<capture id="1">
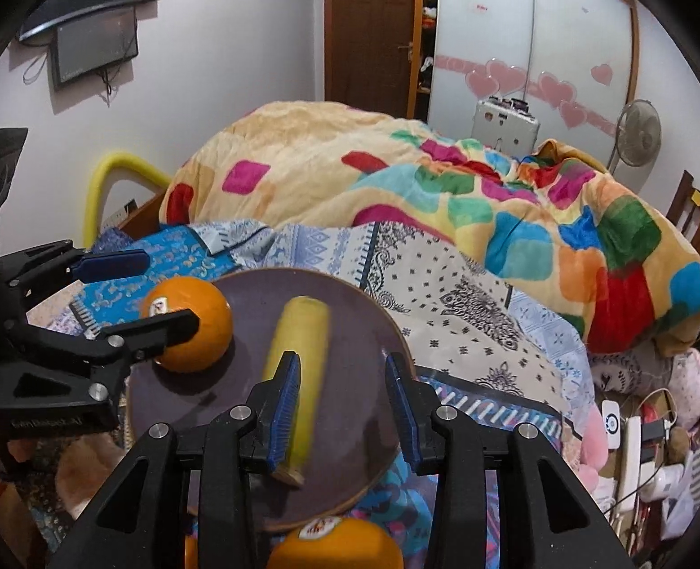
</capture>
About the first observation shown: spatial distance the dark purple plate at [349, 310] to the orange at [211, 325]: 0.098 m
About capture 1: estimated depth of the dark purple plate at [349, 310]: 0.204 m
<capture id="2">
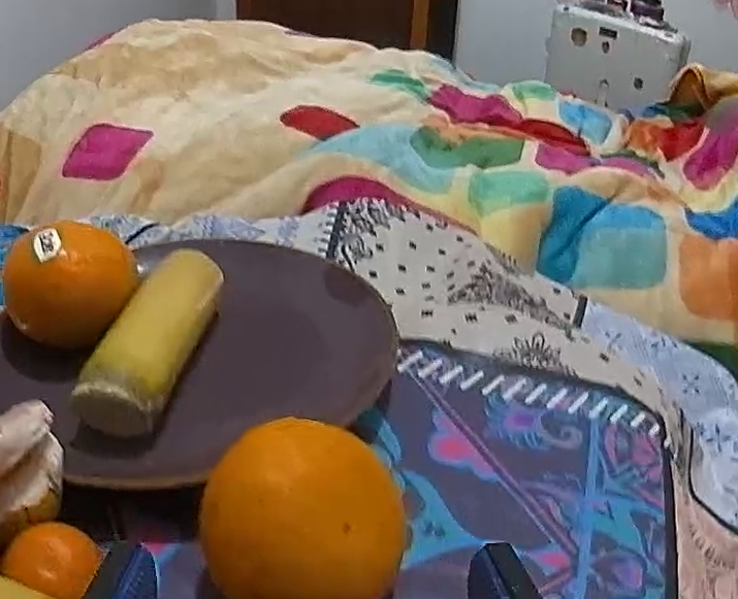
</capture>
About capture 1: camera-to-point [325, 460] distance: 0.131 m
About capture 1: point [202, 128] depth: 1.219 m
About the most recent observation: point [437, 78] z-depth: 0.976 m
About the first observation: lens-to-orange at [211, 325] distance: 0.153 m
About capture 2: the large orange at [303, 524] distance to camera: 0.159 m
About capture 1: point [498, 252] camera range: 0.378 m
